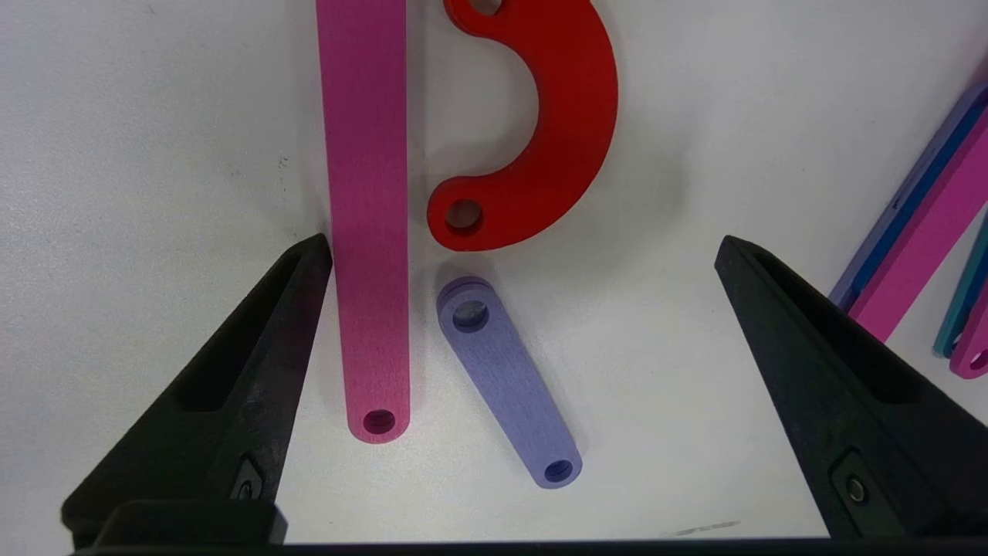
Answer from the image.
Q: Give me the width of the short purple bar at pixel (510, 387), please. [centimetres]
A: 1.9
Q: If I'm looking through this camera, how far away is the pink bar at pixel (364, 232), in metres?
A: 0.119
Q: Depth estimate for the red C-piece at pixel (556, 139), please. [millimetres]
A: 124
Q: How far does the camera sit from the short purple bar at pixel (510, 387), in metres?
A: 0.152
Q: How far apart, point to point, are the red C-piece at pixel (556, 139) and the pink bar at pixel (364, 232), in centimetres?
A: 5.2
